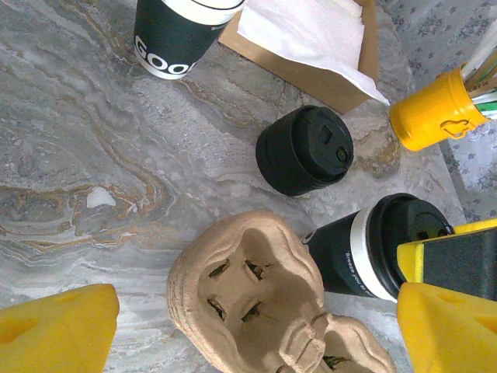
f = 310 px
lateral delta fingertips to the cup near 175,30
left 6.7 centimetres
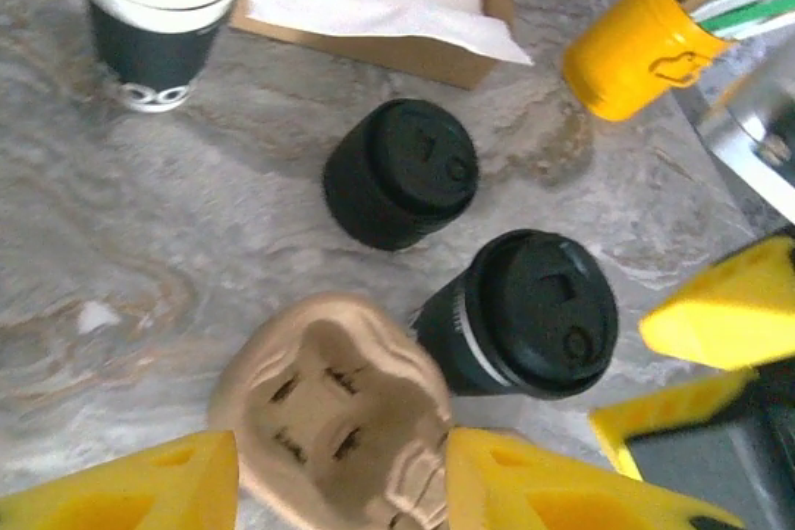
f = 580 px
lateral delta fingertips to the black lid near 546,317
right 10.1 centimetres
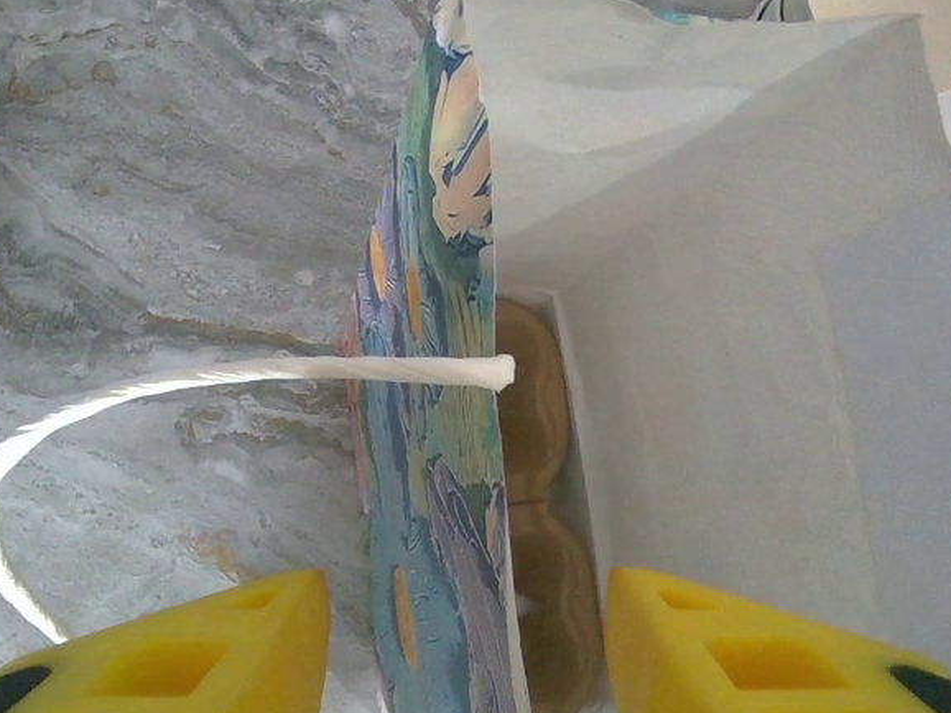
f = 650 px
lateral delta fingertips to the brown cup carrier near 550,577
right 4.5 centimetres
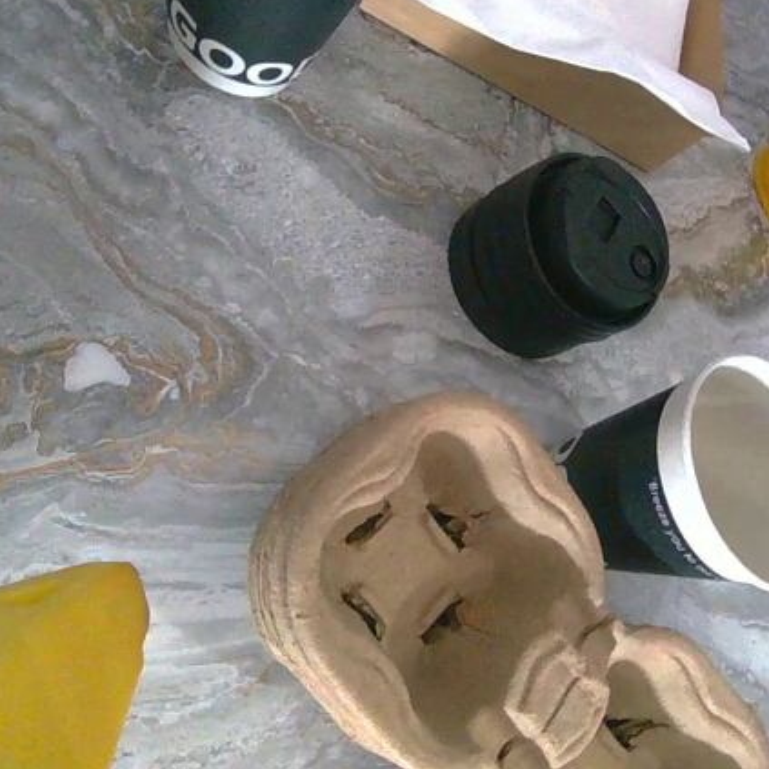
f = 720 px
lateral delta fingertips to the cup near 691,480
right 7.5 centimetres
